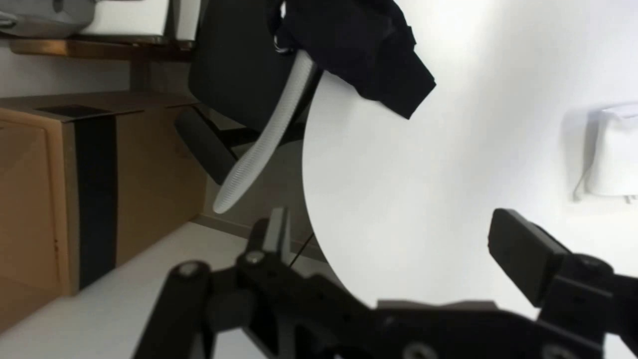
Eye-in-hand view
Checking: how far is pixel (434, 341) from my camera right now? 3.1 in.
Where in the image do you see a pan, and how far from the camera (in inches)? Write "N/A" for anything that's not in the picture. N/A
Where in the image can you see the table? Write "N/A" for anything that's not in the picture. (388, 174)
